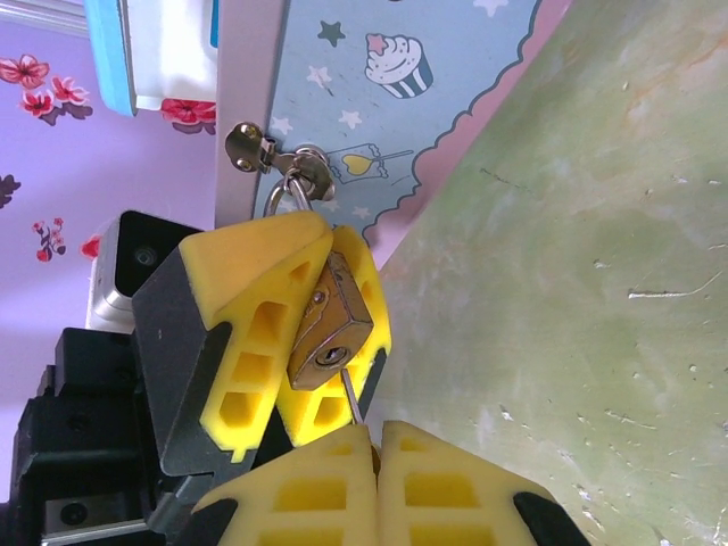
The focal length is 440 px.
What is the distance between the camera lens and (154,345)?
11.8 cm

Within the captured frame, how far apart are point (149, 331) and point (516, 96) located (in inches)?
6.48

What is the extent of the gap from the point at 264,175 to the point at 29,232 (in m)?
0.695

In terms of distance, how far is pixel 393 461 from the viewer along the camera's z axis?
74mm

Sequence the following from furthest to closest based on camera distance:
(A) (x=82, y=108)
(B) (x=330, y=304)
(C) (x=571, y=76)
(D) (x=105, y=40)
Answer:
(A) (x=82, y=108)
(D) (x=105, y=40)
(C) (x=571, y=76)
(B) (x=330, y=304)

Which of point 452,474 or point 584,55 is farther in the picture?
point 584,55

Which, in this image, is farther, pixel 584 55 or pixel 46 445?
pixel 584 55

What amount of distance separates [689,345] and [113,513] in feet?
0.517

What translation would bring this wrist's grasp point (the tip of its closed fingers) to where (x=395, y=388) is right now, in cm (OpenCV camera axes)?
(1.6, 3.5, 18.5)

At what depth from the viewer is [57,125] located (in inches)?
27.39

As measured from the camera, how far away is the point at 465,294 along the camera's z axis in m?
0.212

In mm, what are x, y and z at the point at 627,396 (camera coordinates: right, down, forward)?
(78, 37, 132)

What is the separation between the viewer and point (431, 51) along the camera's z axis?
0.108 metres

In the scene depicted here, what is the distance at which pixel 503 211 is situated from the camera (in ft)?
0.622

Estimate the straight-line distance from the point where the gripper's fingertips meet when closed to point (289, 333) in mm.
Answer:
37

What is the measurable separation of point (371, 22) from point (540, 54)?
0.327 ft

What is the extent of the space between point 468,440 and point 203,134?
2.429 ft

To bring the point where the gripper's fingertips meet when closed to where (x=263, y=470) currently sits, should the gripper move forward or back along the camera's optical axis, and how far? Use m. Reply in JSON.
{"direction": "back", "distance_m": 0.021}

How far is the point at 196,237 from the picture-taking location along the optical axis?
0.390 feet

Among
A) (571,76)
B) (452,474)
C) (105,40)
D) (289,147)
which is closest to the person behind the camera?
(452,474)

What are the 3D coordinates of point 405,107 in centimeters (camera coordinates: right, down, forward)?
(1.1, -4.6, 12.3)

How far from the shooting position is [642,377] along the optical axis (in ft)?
0.421

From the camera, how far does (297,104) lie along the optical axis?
0.410 ft

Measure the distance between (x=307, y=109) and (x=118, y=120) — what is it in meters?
0.753

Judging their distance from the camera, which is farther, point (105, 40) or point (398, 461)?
point (105, 40)

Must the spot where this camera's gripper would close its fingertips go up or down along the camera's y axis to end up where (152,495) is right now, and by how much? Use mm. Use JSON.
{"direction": "down", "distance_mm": 21}

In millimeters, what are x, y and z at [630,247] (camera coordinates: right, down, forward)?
(80, -8, 133)
